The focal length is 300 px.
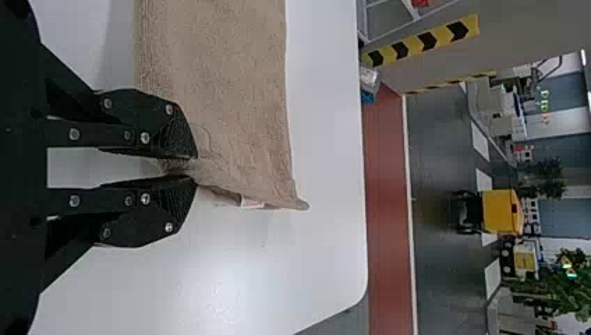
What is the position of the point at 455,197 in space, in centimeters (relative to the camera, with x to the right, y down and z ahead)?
(227.3, 45.8, 441.8)

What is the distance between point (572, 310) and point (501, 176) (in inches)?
156.37

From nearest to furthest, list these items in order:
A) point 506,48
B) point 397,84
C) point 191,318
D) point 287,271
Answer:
point 191,318
point 287,271
point 506,48
point 397,84

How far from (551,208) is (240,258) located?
16.127 m

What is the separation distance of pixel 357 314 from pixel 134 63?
2.129 meters

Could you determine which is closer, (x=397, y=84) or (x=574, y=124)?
(x=397, y=84)

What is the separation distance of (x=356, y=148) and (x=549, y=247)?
52.350 feet

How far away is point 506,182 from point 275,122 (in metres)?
12.017

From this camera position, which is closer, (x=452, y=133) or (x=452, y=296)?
(x=452, y=296)

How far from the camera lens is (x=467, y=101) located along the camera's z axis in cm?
598.2

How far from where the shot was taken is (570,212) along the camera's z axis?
12.075 meters

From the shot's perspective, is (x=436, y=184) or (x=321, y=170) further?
(x=436, y=184)

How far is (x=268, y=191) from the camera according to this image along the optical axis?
0.310 meters

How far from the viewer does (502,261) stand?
7.321m

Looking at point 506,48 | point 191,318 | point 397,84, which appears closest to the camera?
point 191,318

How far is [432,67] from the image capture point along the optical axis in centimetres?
234.3

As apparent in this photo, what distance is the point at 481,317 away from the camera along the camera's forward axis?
5086 mm

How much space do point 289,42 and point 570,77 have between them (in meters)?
15.468

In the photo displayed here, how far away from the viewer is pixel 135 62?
0.717 feet

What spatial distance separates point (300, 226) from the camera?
0.351 metres

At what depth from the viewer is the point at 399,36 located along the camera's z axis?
7.017 feet

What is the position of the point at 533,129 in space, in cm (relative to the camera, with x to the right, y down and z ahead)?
(941.2, -149.8, 1210.5)

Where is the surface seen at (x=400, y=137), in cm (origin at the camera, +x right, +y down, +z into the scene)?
(97.3, -27.8, 292.2)
